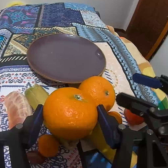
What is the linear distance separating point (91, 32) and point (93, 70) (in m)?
0.227

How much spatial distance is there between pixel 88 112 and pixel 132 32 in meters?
2.290

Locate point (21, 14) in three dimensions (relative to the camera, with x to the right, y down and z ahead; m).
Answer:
(-0.269, -0.312, 0.314)

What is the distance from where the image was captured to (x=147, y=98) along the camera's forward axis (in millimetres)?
244

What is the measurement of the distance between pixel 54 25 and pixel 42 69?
0.252m

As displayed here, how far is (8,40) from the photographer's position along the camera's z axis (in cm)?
22.5

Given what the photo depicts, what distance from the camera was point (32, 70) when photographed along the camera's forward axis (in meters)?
0.195

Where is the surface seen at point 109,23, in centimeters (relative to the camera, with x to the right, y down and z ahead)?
(52.4, -115.8, 168.5)

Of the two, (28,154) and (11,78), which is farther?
(11,78)

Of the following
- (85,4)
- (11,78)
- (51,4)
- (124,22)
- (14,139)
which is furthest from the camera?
(124,22)

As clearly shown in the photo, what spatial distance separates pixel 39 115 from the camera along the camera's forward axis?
8.9 cm

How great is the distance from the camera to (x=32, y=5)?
1.267 ft

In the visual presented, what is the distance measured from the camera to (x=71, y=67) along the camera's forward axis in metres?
0.227

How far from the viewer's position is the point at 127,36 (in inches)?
76.66

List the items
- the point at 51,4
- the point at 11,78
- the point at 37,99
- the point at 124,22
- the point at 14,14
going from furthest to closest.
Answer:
1. the point at 124,22
2. the point at 51,4
3. the point at 14,14
4. the point at 11,78
5. the point at 37,99

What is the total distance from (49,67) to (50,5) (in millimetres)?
463

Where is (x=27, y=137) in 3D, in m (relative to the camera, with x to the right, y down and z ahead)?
(-0.041, 0.040, 0.059)

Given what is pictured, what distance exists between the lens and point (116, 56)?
0.308 metres

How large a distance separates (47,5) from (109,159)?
2.184 ft

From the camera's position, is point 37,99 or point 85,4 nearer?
point 37,99

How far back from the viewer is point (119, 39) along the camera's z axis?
38.0cm

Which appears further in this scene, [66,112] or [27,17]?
[27,17]

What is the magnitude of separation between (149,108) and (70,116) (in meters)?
0.085
